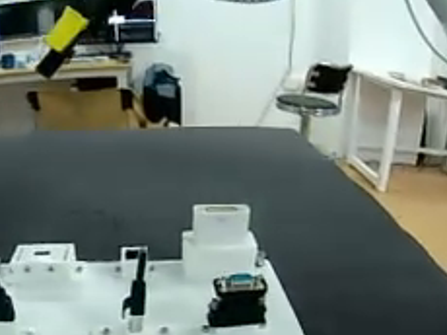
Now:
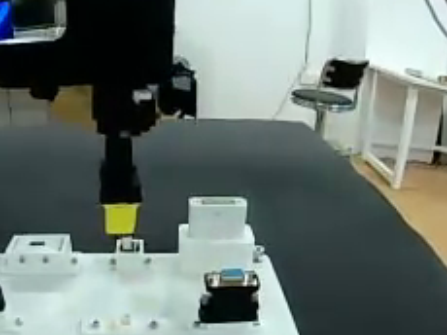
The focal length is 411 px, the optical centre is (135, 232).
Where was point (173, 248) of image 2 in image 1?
[177, 255]
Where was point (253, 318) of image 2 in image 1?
[260, 321]
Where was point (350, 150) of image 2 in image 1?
[335, 154]
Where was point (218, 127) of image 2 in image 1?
[212, 135]
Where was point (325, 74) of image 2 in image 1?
[309, 80]
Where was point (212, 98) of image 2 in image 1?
[196, 105]
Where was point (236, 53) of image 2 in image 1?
[220, 60]
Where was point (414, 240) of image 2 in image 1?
[408, 241]
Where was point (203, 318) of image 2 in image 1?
[212, 322]
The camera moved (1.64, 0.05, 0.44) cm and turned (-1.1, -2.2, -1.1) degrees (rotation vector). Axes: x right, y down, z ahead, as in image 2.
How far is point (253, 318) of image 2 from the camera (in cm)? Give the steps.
Match in image 1: (260, 321)
Lens distortion: too large to triangulate
Depth by eye ≈ 26.1 cm
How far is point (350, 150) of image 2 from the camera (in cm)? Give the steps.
Match in image 1: (335, 154)
Lens distortion: too large to triangulate
Depth by eye ≈ 278.4 cm
